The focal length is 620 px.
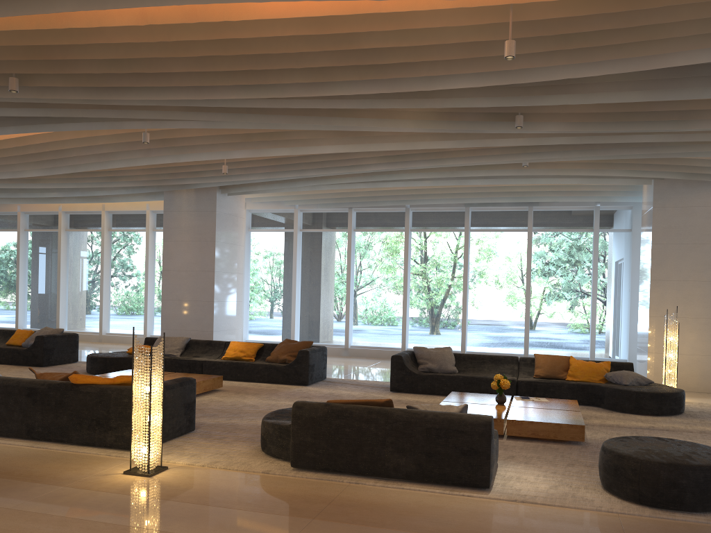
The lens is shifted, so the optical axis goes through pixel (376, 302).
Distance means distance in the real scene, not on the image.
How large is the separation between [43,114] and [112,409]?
3.90 metres

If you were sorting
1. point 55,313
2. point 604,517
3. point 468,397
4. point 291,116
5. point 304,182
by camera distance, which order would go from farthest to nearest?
1. point 55,313
2. point 304,182
3. point 468,397
4. point 291,116
5. point 604,517

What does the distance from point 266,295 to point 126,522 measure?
37.9 ft

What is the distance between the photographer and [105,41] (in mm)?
5860

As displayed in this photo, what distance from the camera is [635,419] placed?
779cm

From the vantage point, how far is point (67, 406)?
5775 mm

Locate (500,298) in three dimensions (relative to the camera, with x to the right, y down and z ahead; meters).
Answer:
(2.79, -0.09, 13.85)

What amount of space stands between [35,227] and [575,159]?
49.0ft

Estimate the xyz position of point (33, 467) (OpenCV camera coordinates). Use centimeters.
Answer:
(-285, 137, 511)

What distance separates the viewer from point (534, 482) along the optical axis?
502cm

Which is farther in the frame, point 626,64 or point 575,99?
point 575,99

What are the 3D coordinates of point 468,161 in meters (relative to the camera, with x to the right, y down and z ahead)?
(1.37, -2.10, 9.20)

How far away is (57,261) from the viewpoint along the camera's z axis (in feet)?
55.7

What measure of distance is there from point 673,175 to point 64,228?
15.0 metres

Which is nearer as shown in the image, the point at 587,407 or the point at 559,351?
the point at 587,407

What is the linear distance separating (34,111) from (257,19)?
11.5 ft

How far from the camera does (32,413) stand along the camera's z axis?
19.3 feet

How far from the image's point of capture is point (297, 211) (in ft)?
48.8

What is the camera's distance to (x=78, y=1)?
175 inches

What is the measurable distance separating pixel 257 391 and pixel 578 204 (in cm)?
806

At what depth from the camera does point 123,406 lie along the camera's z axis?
562cm

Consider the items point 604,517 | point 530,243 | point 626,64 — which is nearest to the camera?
point 604,517

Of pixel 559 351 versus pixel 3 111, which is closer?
pixel 3 111
